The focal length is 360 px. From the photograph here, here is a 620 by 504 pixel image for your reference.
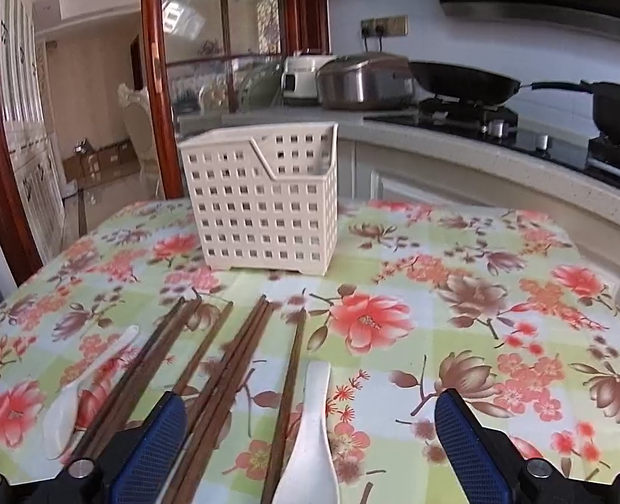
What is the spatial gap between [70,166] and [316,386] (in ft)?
18.840

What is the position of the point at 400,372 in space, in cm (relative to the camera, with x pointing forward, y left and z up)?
(24.9, -6.8, -8.9)

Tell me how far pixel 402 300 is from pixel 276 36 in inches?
67.09

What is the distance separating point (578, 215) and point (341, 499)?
53.3 centimetres

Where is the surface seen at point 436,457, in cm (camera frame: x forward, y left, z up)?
(18.2, -7.9, -12.4)

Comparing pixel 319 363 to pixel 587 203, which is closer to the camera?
pixel 319 363

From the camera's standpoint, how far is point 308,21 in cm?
151.8

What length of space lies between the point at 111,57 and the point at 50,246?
429.7cm

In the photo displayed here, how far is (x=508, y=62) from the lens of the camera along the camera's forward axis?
918mm

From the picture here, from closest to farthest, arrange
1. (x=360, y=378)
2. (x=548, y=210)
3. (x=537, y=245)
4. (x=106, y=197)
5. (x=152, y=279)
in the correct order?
(x=360, y=378) < (x=152, y=279) < (x=537, y=245) < (x=548, y=210) < (x=106, y=197)

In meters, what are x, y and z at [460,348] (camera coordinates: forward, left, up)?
(0.266, -0.125, -0.076)

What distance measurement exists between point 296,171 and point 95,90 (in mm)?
5920

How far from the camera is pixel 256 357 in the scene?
272 mm

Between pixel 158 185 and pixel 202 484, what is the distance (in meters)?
2.669

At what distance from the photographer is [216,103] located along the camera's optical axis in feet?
4.994

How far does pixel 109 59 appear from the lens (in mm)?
4439

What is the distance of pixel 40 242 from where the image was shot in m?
1.594

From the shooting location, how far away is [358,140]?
0.802 m

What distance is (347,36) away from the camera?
1.449 metres

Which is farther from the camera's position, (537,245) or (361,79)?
(361,79)

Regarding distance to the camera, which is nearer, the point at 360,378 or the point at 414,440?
the point at 414,440

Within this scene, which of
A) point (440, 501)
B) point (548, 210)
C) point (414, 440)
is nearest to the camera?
point (440, 501)

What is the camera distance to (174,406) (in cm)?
10.1
